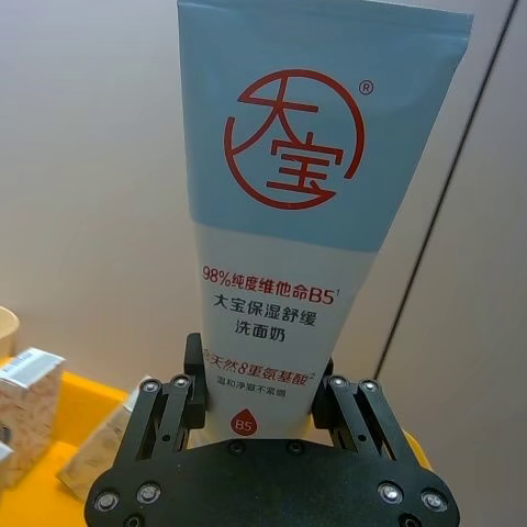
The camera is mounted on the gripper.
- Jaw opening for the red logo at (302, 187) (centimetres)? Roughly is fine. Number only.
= 3
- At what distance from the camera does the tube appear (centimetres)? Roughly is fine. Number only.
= 9
